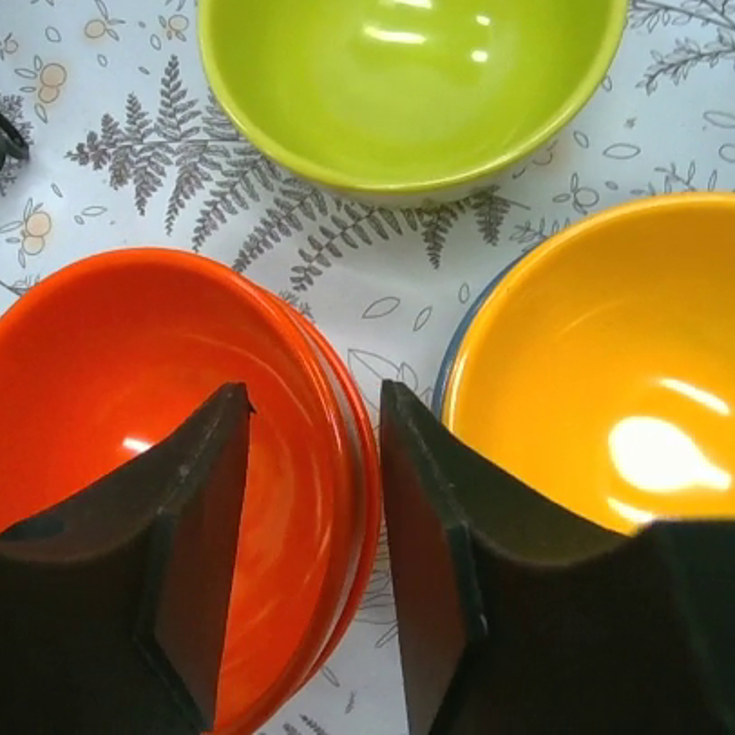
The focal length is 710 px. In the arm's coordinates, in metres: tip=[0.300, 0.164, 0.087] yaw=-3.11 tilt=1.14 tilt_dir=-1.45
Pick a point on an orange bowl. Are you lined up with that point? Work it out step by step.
Orange bowl: pixel (111, 350)
Going straight down, the gripper lands at: (312, 400)
Error right in the image: about -0.062 m
Error up in the image: about 0.019 m
Image right, in the arm's axes = (cos(yaw), sin(yaw)) = (cos(-3.11), sin(-3.11)) = (-1.000, -0.032)
Image up, in the arm's axes = (-sin(yaw), cos(yaw)) = (0.032, -1.000)
Move = error right * image right + error up * image up = -0.062 * (-1.000, -0.032) + 0.019 * (0.032, -1.000) = (0.063, -0.017) m
Target = tip + move = (0.300, 0.164) + (0.063, -0.017) = (0.363, 0.147) m
Length of the move = sqrt(0.063^2 + (-0.017)^2) = 0.065 m
Lined up (within 0.02 m)? 0.065 >= 0.02, so no
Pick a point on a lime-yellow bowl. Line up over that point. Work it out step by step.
Lime-yellow bowl: pixel (410, 24)
Going straight down, the gripper lands at: (312, 400)
Error right in the image: about 0.021 m
Error up in the image: about 0.119 m
Image right, in the arm's axes = (cos(yaw), sin(yaw)) = (cos(-3.11), sin(-3.11)) = (-1.000, -0.032)
Image up, in the arm's axes = (-sin(yaw), cos(yaw)) = (0.032, -1.000)
Move = error right * image right + error up * image up = 0.021 * (-1.000, -0.032) + 0.119 * (0.032, -1.000) = (-0.017, -0.120) m
Target = tip + move = (0.300, 0.164) + (-0.017, -0.120) = (0.283, 0.044) m
Length of the move = sqrt((-0.017)^2 + (-0.120)^2) = 0.121 m
Lined up before the move (within 0.02 m)? 0.121 >= 0.02, so no
